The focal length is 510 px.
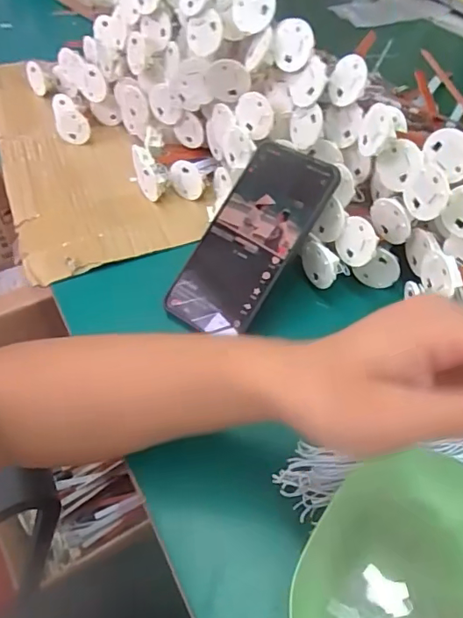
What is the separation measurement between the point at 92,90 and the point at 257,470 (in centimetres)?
45.1

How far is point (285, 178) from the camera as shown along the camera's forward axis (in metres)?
0.40

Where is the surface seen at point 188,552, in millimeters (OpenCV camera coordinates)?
(-24, 141, 301)

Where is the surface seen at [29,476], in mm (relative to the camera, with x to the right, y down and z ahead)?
(-190, 158, 502)

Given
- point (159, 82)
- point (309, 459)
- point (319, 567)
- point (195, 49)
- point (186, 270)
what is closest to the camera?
point (319, 567)

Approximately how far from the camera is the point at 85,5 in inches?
31.62

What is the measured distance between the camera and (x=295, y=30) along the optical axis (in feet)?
1.30

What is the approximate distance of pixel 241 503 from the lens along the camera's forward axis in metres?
0.32

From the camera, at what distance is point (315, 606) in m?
0.27

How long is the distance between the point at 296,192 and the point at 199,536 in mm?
251

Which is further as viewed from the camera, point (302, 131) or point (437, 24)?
point (437, 24)

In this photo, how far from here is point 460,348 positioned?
18.8 centimetres

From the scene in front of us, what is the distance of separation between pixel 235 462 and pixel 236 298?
0.395 feet

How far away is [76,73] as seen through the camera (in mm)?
596

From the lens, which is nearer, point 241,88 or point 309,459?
point 309,459

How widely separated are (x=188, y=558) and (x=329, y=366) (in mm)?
161

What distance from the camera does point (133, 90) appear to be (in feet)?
1.69

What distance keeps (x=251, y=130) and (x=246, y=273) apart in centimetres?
13.9

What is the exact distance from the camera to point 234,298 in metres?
0.39

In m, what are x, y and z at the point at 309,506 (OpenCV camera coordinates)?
(0.047, 0.117, 0.301)

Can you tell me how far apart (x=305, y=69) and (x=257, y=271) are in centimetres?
16.9

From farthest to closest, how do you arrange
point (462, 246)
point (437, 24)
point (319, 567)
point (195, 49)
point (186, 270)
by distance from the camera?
1. point (437, 24)
2. point (195, 49)
3. point (186, 270)
4. point (462, 246)
5. point (319, 567)

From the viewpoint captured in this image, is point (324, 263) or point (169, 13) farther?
point (169, 13)
